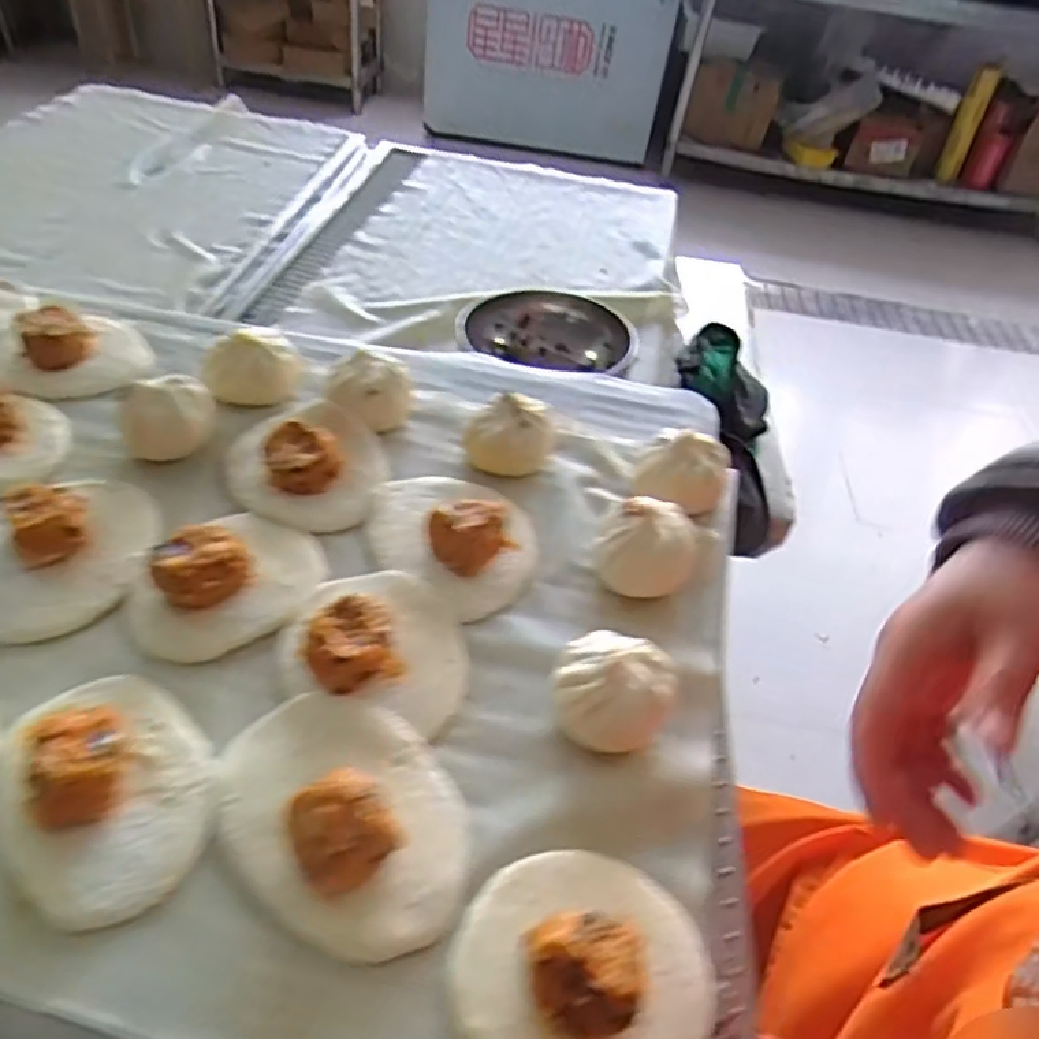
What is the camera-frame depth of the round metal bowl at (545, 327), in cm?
66.4
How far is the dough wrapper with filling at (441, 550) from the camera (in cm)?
42.6
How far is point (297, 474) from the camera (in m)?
0.438
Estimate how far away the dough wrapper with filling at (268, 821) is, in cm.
30.4
